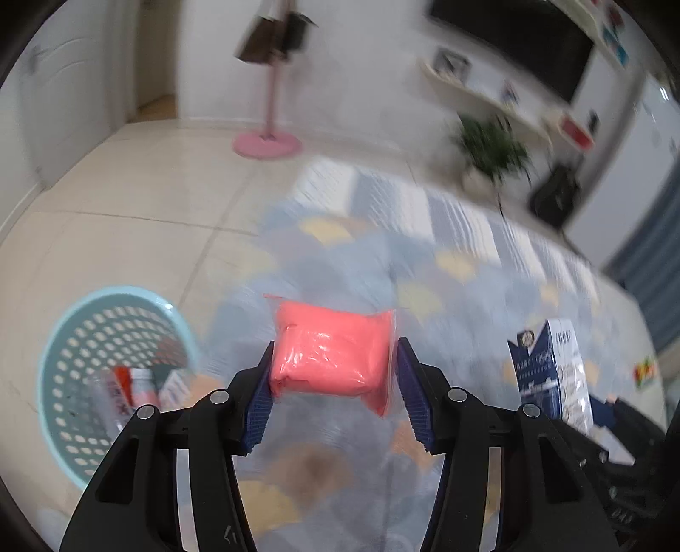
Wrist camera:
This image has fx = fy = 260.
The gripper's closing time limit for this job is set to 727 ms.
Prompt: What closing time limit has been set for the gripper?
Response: 727 ms

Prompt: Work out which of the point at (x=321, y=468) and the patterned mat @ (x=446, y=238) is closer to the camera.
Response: the point at (x=321, y=468)

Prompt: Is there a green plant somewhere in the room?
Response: Yes, there is.

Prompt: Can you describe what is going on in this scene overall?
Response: A black two-fingered gripper is holding a soft pinkish-red packet in clear wrapping above a patterned floor covering. Around it is a bright room with pale floor tiles, a light blue basket on the left and a second black gripper near a blue and white box on the right. A plant, shelves and a dark screen are blurred in the background.

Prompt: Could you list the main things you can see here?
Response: A pink packet held in a gripper, a basket with items in it, a small box, a patterned floor covering, a potted plant, a stand with bags and a wall-mounted screen.

